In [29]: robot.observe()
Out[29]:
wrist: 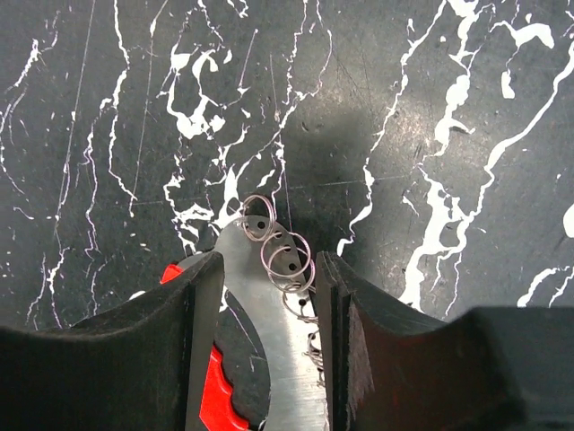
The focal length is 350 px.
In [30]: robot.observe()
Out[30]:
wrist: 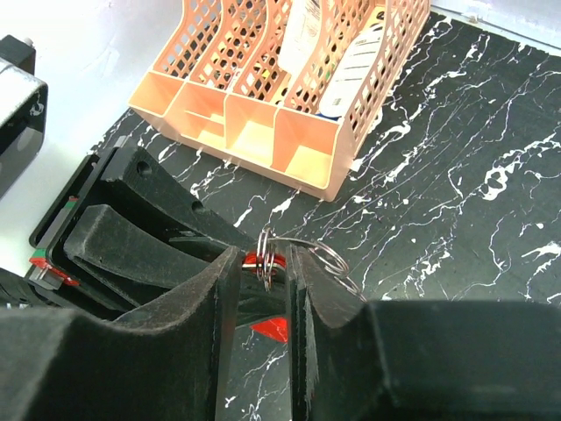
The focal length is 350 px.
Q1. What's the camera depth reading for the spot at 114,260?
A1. Approx. 0.132 meters.

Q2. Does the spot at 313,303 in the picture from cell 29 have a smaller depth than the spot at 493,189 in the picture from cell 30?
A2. Yep.

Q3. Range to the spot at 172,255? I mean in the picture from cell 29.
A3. Approx. 0.193 meters.

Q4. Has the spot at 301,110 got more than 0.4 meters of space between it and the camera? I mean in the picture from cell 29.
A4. Nope.

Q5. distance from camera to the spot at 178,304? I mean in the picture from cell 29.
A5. Approx. 0.087 meters.

